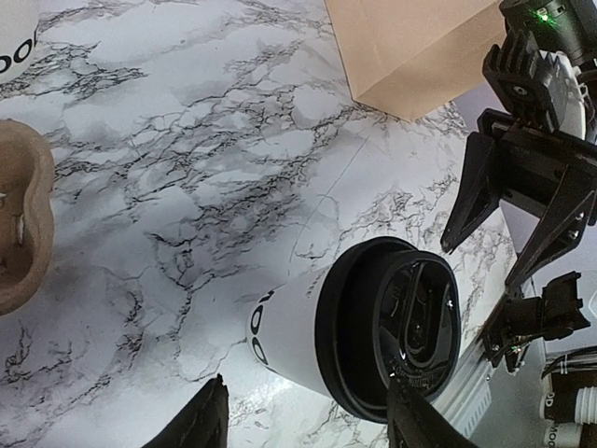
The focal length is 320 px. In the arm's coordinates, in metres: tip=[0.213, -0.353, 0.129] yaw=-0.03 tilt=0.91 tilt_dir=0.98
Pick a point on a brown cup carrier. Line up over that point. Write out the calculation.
Brown cup carrier: pixel (32, 168)
Going straight down, the gripper lands at: (204, 358)
Error right in the picture ≈ -0.120 m
Error up in the picture ≈ 0.093 m
Picture right, in the arm's axes = (cos(yaw), sin(yaw)) = (cos(-0.03), sin(-0.03)) = (1.000, -0.030)
Picture up, in the arm's axes = (-sin(yaw), cos(yaw)) = (0.030, 1.000)
Move = error right × picture right + error up × picture up = -0.120 × (1.000, -0.030) + 0.093 × (0.030, 1.000) = (-0.117, 0.097) m
Goal = tip + move = (0.213, -0.353) + (-0.117, 0.097) = (0.096, -0.256) m
Length of the move = √((-0.117)² + 0.097²) = 0.152 m
Lined up already (within 0.02 m)? 0.152 ≥ 0.02, so no
